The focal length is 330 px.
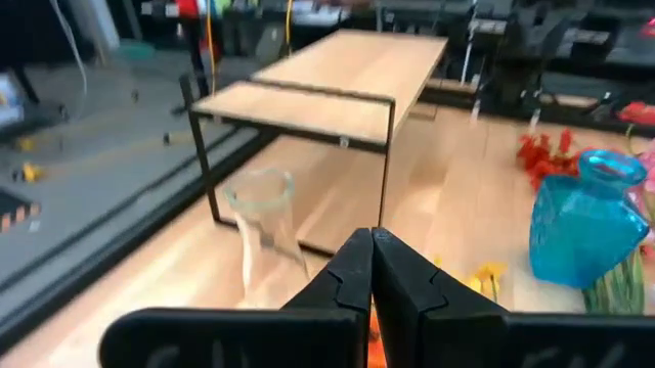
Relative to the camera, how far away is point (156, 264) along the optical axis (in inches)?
13.71

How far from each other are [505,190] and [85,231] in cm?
181.3

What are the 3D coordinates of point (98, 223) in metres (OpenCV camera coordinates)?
(-1.142, 0.177, 1.618)

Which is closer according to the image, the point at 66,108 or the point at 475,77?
the point at 475,77

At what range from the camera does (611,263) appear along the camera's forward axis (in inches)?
11.33

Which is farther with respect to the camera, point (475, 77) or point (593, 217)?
point (475, 77)

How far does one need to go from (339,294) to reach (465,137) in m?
0.59

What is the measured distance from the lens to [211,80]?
3.08 m

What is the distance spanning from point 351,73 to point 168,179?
1.81m

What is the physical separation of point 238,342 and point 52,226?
2.08 metres

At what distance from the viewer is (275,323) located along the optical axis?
0.115ft

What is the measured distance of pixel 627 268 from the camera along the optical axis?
32.3cm

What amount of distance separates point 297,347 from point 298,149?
0.52 metres

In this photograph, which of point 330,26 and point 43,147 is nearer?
point 330,26

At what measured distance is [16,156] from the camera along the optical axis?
2.14 metres

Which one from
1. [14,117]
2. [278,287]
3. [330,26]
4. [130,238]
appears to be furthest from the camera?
[14,117]

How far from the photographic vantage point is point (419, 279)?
0.07m

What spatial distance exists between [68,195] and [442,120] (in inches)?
80.23

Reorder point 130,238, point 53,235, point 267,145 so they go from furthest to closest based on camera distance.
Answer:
point 53,235
point 267,145
point 130,238

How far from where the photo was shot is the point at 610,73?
78.4 cm

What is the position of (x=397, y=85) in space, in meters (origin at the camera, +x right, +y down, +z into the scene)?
(0.076, -0.116, 0.374)

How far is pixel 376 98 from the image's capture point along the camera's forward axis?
24.5 cm

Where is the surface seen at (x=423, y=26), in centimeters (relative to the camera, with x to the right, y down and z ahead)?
(27.0, -47.0, 95.9)
